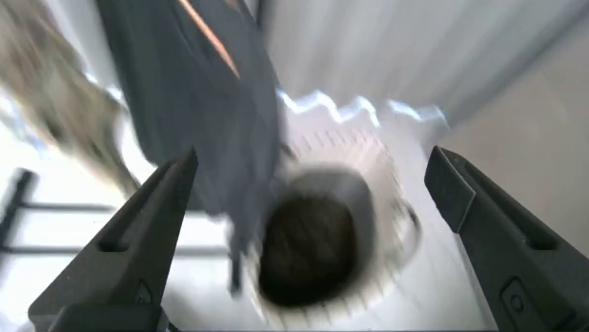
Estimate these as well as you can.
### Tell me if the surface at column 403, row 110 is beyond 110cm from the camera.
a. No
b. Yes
b. Yes

